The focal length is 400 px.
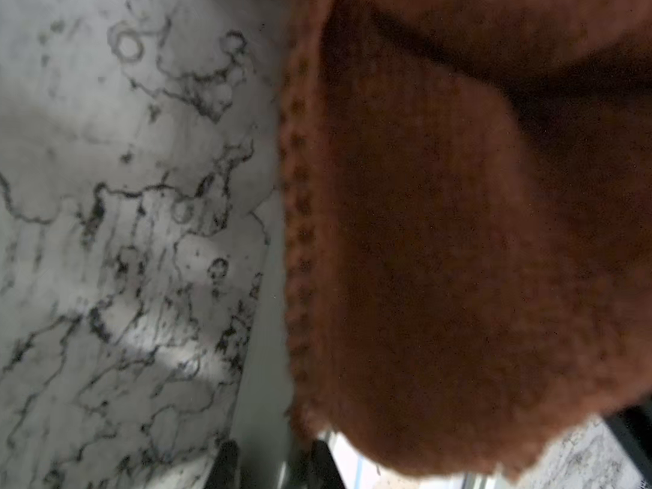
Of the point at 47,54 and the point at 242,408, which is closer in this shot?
the point at 47,54

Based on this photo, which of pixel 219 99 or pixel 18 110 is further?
pixel 219 99

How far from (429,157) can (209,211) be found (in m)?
0.04

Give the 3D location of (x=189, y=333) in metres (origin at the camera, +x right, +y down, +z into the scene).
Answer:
(-0.030, 0.018, 0.084)

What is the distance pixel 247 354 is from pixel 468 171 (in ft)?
0.20

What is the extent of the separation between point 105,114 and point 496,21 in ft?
0.22

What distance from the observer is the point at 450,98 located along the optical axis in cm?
7.2

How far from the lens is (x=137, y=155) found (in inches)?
2.68

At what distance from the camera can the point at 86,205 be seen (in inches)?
2.53

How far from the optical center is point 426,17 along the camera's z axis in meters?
0.07

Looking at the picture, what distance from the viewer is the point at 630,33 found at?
2.87 inches

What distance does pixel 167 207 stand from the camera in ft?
0.24

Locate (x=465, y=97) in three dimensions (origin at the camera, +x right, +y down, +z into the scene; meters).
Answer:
(0.023, -0.023, 0.072)

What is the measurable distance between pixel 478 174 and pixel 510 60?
0.069ft

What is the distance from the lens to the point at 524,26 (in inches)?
2.75

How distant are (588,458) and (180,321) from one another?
379 mm

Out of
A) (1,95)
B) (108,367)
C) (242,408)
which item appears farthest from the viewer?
(242,408)

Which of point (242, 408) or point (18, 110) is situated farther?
point (242, 408)

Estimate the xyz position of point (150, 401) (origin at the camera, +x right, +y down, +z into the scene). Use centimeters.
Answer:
(-3.7, 3.1, 8.1)

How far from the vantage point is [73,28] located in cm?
5.7

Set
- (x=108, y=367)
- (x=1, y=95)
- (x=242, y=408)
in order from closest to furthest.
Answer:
(x=1, y=95) < (x=108, y=367) < (x=242, y=408)

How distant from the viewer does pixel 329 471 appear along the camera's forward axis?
0.08 m
